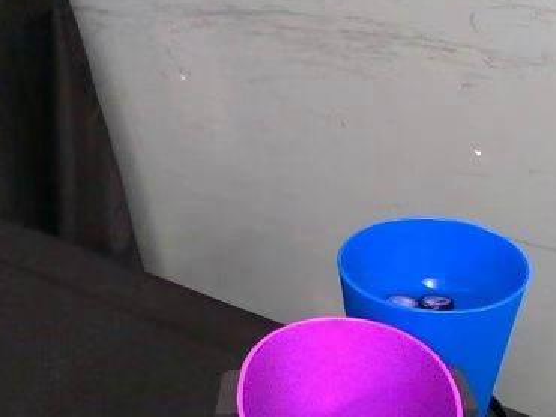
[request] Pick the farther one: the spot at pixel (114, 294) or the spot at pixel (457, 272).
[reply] the spot at pixel (114, 294)
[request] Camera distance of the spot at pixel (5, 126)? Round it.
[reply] about 32 inches
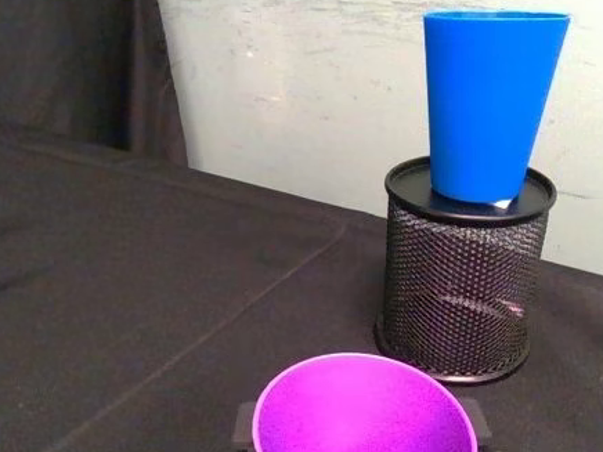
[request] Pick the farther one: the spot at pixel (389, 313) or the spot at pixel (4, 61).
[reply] the spot at pixel (4, 61)
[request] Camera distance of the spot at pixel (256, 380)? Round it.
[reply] about 11 inches
